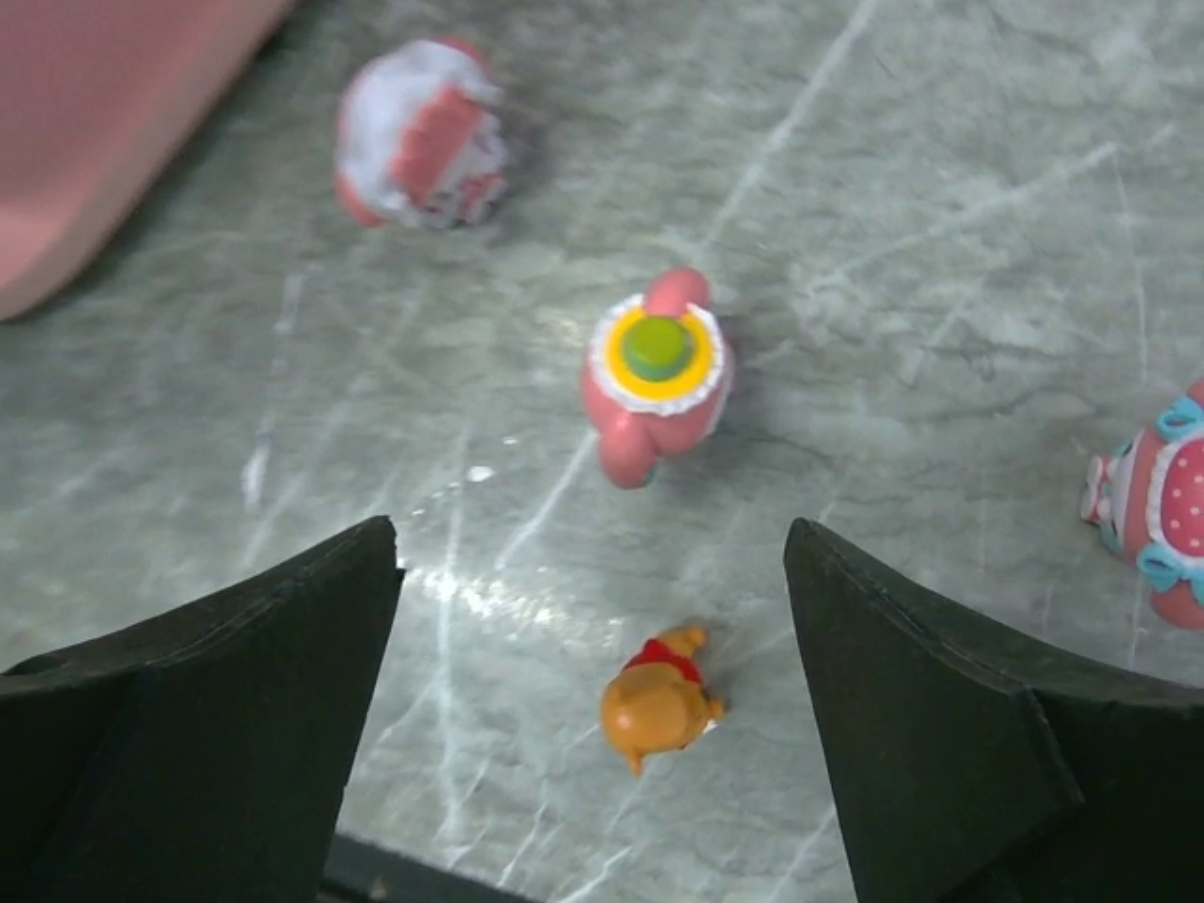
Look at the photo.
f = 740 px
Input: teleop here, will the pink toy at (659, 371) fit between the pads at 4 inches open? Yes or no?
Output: yes
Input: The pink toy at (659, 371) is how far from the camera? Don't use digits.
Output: seven inches
